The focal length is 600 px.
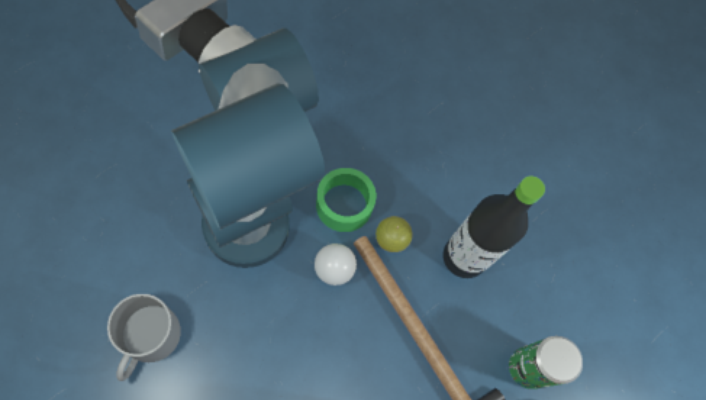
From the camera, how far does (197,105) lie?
1.077 meters

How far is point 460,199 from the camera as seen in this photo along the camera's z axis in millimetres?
1057

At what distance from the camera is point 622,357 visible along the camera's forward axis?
3.219 ft

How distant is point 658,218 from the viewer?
42.49 inches

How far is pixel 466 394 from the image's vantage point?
0.912m

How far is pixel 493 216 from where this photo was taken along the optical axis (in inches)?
31.94

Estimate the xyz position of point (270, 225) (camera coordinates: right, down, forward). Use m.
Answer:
(-0.135, 0.042, 0.969)

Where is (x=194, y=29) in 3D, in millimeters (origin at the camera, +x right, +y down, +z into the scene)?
(-202, -217, 764)

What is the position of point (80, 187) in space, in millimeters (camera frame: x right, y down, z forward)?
(-465, -20, 998)

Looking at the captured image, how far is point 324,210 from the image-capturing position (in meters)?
0.973

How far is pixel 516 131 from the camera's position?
3.667ft

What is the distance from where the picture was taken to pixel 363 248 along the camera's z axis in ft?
3.220
